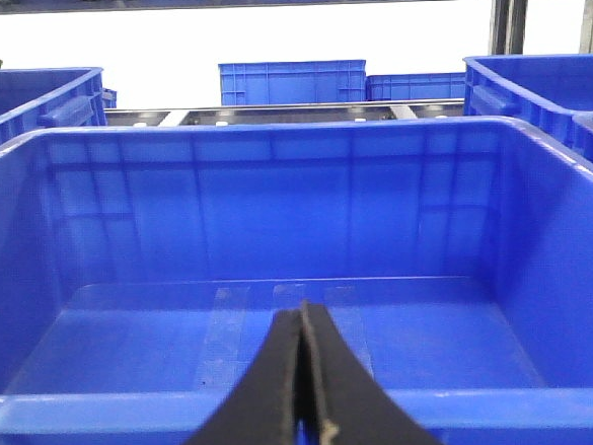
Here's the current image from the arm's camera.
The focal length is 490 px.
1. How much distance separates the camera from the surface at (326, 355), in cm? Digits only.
9.1
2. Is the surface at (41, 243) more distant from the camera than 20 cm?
Yes
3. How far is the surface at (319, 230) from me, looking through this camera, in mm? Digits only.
458
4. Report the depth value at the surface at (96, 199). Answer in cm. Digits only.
44.8
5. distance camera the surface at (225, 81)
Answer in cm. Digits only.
129.7
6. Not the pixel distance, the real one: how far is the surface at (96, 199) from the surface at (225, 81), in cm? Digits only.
91.8
